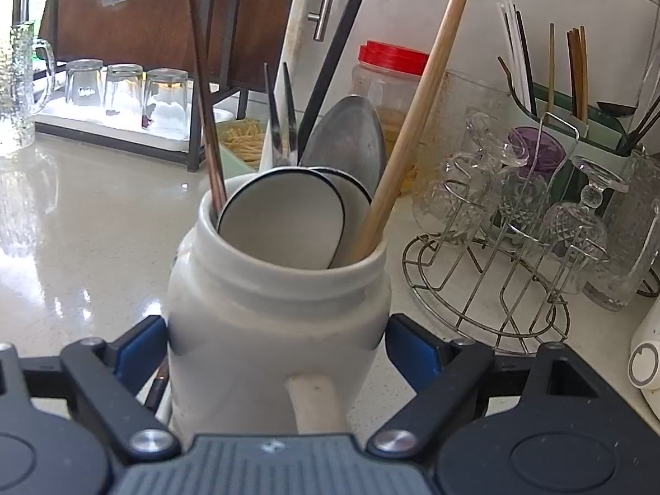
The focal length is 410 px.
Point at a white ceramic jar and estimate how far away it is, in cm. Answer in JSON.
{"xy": [251, 324], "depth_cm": 10.4}
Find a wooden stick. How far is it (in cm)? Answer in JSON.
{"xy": [369, 238], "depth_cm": 11.8}
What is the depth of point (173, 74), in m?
0.461
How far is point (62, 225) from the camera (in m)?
0.318
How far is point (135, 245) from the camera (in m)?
0.311
